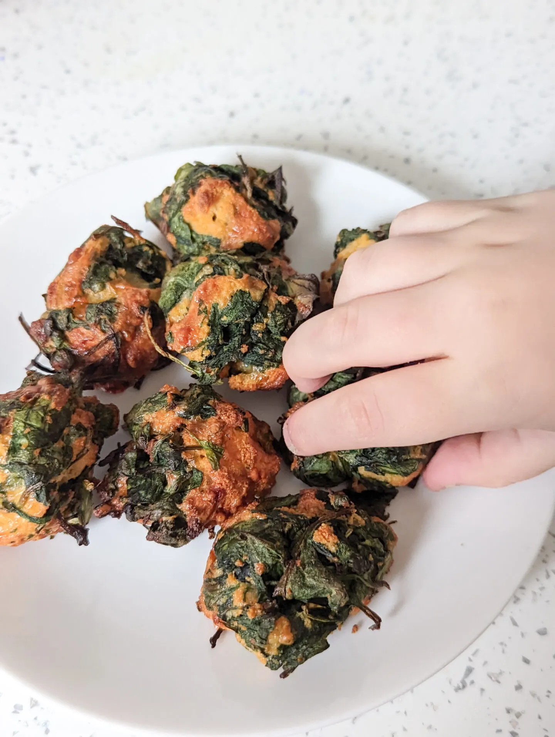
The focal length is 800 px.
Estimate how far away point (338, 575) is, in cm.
19.3
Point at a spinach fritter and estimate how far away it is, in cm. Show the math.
Location: (295, 573)
Edges: (217, 626), (379, 518)
Size in the image = sqrt((379 - 217)^2 + (626 - 518)^2) = 195 px
Real size ≈ 4.7 cm
Depth = focal length * real size / size in the image = 800 * 4.7 / 195 = 19.3 cm
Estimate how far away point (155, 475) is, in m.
0.20
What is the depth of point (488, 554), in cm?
21.1
